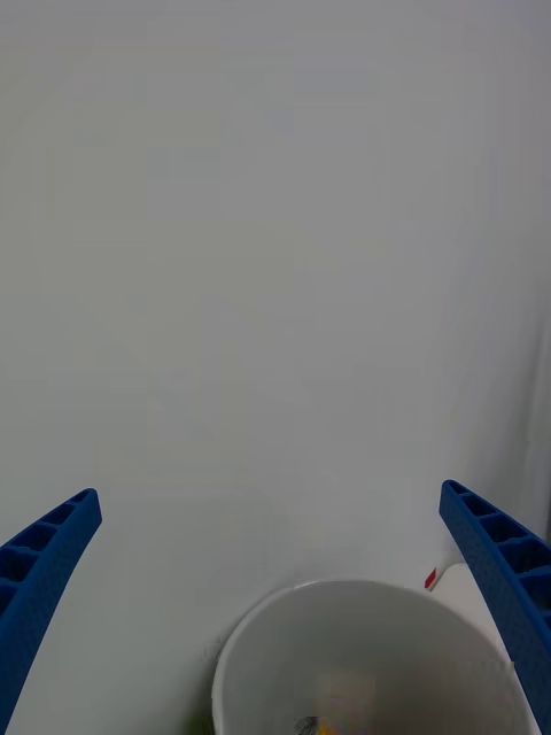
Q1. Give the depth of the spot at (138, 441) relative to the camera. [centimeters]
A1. 28.2 cm

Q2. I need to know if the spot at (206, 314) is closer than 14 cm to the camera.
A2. nope

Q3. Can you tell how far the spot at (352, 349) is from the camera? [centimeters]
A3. 44.5 cm

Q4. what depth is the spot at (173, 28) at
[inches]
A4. 10.4 in

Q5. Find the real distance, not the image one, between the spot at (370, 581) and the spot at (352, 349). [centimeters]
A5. 21.2 cm

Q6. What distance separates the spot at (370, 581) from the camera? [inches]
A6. 15.6 in

